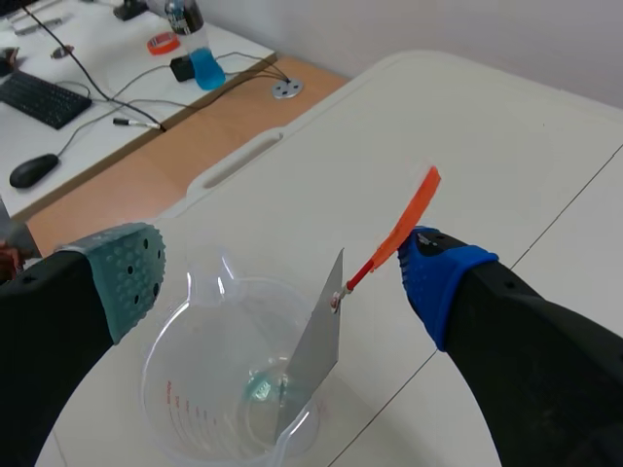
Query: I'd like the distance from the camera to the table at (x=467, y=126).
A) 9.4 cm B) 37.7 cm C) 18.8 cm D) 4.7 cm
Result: B
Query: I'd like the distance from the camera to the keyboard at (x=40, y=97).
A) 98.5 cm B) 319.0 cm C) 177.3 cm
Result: A
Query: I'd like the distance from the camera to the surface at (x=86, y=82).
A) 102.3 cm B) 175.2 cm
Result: A
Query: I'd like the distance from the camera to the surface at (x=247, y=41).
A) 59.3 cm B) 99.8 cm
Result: B
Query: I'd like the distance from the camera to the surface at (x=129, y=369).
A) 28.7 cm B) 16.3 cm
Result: A
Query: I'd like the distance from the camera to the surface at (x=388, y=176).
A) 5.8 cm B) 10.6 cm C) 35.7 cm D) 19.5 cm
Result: C
